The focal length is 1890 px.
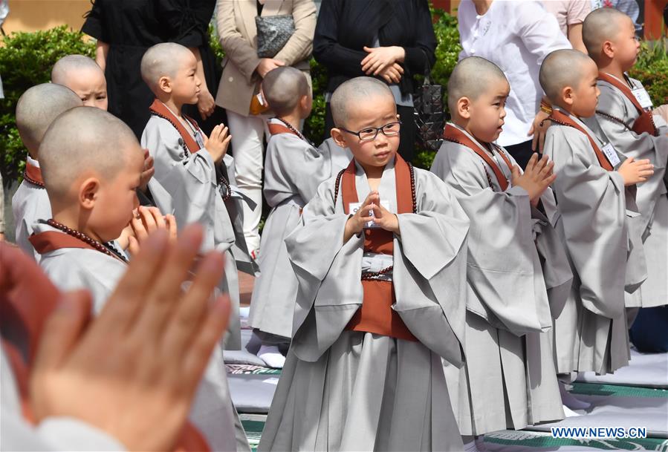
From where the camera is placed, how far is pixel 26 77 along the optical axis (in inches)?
579

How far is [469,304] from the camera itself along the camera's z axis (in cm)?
770

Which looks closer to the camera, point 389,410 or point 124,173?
point 124,173

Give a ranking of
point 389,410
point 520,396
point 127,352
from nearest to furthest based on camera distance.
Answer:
point 127,352 < point 389,410 < point 520,396

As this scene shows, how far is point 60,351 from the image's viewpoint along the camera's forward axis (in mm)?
1877

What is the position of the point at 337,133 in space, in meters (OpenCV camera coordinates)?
(0.01, -0.35, 7.16)

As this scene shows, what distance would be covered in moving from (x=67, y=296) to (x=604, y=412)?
295 inches

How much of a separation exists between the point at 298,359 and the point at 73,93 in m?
1.51

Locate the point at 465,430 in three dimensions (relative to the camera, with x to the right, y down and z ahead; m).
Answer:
(0.53, 0.83, 7.63)

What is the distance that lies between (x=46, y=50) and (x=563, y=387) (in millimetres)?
6546

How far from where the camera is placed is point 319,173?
10.3 meters

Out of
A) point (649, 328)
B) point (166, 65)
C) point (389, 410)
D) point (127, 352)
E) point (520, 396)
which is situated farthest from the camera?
point (649, 328)

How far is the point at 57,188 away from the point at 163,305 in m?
2.49

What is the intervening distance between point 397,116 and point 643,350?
5059 mm

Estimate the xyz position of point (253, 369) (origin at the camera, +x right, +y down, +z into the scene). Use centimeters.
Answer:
(-46, 82, 1079)

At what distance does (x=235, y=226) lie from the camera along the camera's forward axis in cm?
1023

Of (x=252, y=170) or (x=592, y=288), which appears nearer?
(x=592, y=288)

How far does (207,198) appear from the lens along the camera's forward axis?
9.19 metres

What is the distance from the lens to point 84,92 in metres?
8.87

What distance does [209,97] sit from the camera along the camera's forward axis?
451 inches

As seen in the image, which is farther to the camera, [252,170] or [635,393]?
[252,170]

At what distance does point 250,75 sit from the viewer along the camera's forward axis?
12.6m

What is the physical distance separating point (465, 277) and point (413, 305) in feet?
1.59
